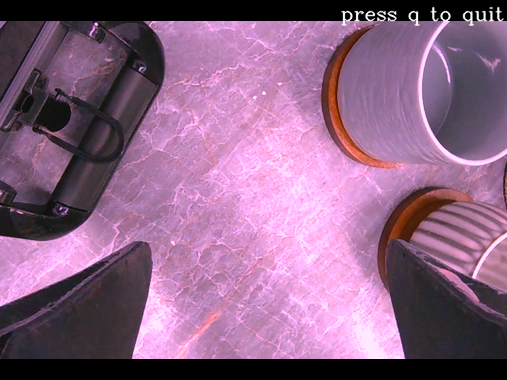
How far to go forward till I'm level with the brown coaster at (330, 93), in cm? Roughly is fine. 16 cm.
